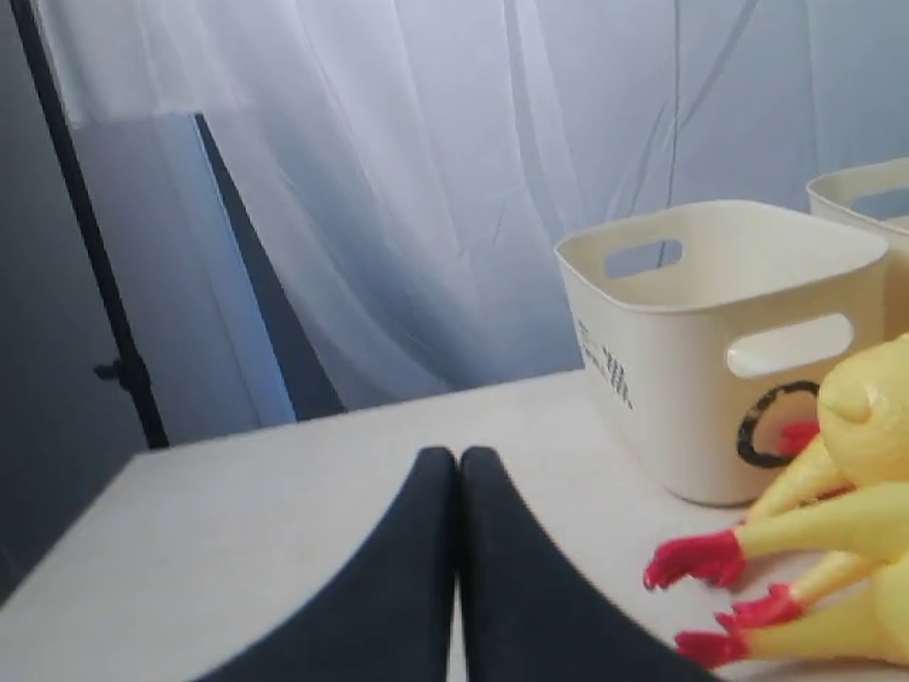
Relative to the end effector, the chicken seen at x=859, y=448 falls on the right.
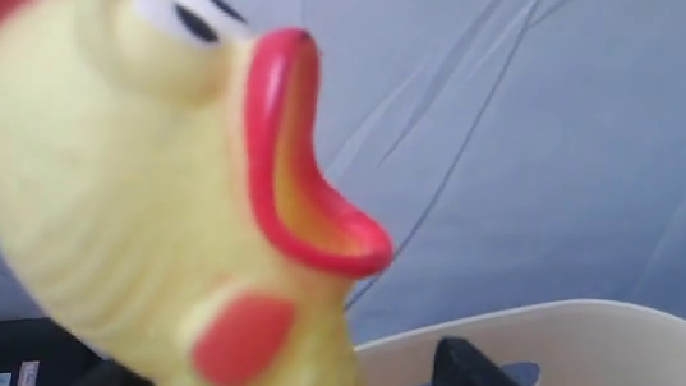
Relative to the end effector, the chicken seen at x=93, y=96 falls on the left.
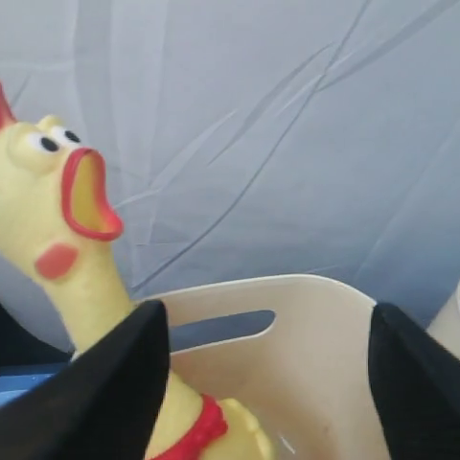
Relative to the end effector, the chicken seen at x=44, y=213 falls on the left.
